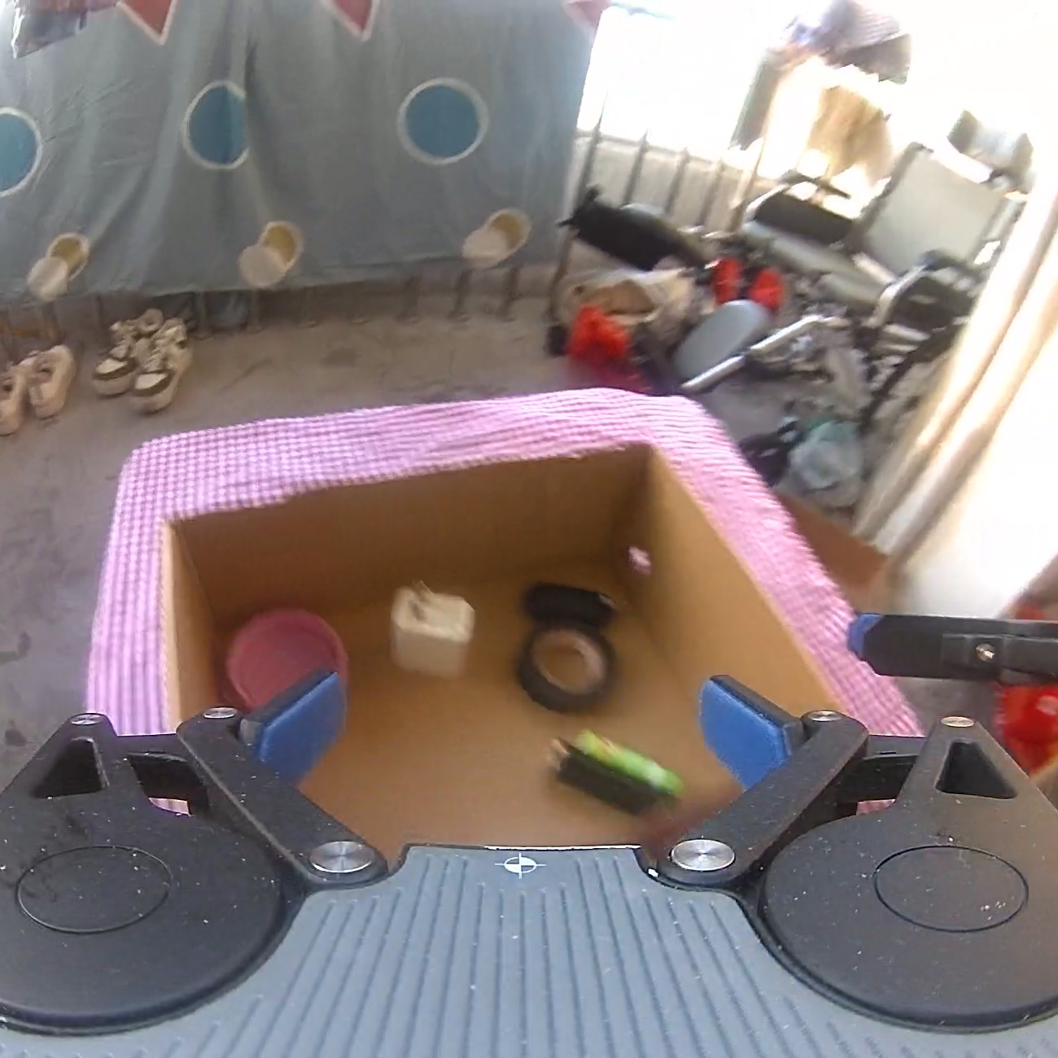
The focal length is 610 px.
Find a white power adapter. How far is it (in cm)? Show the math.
Location: (430, 629)
Edges: (390, 622), (471, 640)
Apparent span = √((471 - 390)² + (640 - 622)²) = 83 px
True span ≈ 4.7 cm
Distance from the camera = focal length × true span / apparent span = 610 × 4.7 / 83 = 34.5 cm
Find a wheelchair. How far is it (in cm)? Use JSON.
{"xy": [922, 309], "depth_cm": 102.6}
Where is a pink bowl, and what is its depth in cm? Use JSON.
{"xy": [286, 650], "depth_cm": 34.2}
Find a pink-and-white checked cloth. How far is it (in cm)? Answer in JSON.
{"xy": [392, 450], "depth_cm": 50.4}
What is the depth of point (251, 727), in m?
0.09
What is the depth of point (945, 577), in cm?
103.2
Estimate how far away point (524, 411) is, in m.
0.56
